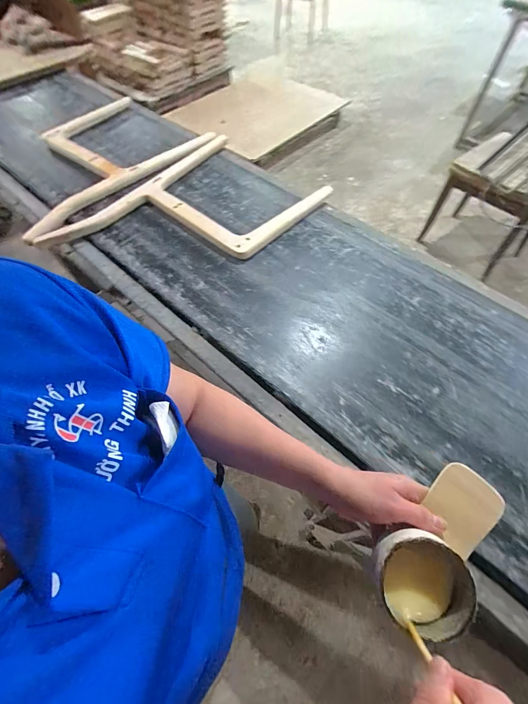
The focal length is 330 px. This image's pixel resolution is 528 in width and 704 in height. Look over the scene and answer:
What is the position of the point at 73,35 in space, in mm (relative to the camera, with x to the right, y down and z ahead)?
(-800, -1333, 1388)

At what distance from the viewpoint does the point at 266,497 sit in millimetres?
1277

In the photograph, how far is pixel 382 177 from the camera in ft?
8.090

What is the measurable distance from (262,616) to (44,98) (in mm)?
2158

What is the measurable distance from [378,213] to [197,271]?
1.746 metres

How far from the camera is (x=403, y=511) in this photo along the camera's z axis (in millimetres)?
338

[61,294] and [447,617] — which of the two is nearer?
[61,294]

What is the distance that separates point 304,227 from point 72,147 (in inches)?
32.76

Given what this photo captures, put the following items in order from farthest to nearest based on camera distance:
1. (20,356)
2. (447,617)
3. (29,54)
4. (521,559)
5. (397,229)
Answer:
(397,229) > (29,54) > (521,559) > (447,617) > (20,356)

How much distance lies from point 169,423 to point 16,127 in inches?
59.66

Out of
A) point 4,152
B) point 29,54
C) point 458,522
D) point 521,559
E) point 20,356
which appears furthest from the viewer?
point 29,54

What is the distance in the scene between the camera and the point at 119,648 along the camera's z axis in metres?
0.207

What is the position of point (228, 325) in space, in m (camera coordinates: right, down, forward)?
(-0.088, -0.066, 0.828)

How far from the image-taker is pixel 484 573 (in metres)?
0.572

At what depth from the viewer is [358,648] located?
3.401ft

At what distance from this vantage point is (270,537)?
122.1 centimetres

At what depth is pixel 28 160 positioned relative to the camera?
1.045m

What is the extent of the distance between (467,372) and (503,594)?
42.6cm

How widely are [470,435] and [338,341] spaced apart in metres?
0.341

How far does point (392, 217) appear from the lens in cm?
217.0

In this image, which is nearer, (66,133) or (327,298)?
(327,298)

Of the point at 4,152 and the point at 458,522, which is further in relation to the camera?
the point at 4,152

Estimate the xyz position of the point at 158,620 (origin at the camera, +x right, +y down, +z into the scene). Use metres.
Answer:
(-0.075, 0.190, 0.233)
